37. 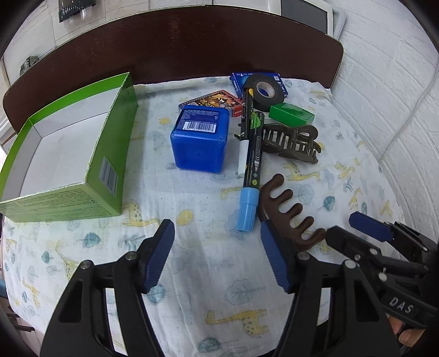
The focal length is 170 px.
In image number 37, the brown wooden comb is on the right.
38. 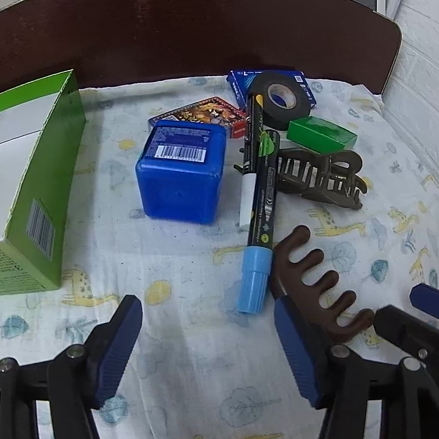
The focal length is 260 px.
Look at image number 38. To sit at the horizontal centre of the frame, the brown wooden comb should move left.
